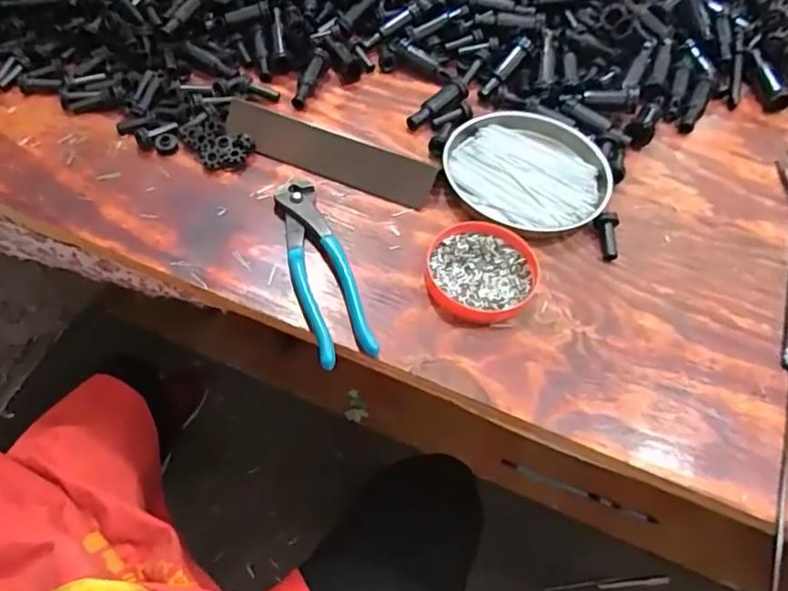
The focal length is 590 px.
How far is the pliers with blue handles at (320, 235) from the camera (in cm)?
44.1
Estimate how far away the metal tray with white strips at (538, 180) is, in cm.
49.8
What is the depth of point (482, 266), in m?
0.431
